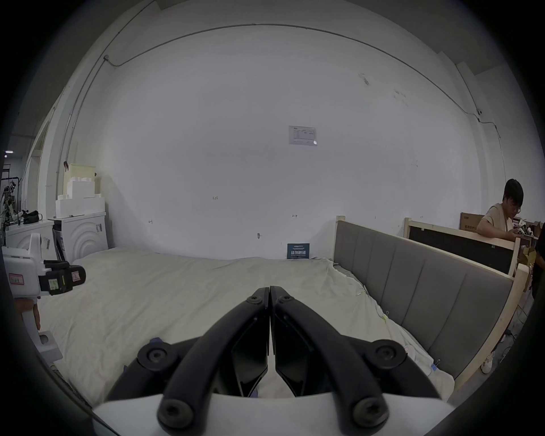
Input: Give me the depth of point (243, 125). Reply in plain English.
Output: The estimated depth of point (243, 125) from the camera is 1.125 m.
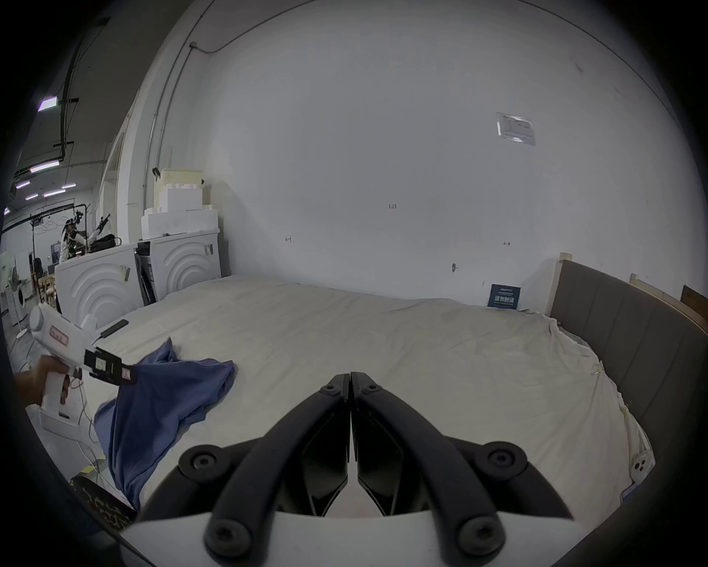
Input: Give me the depth of point (426, 169). Reply in plain English.
Output: The estimated depth of point (426, 169) from the camera is 0.905 m.
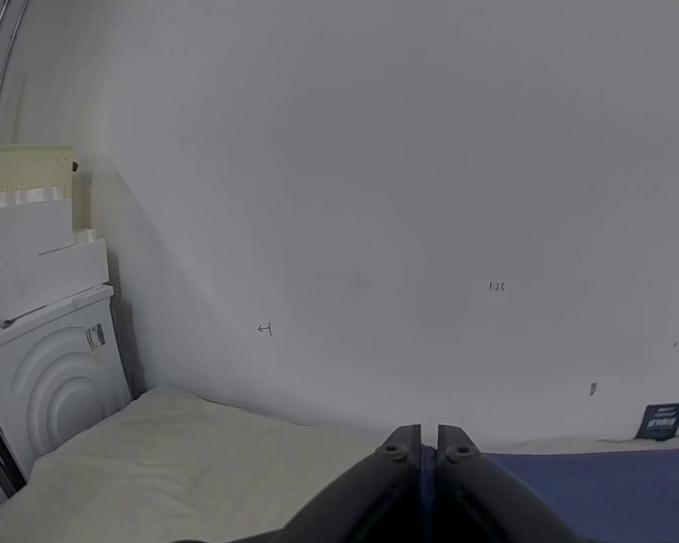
Input: Give me the depth of point (195, 206). Reply in plain English.
Output: The estimated depth of point (195, 206) from the camera is 1.025 m.
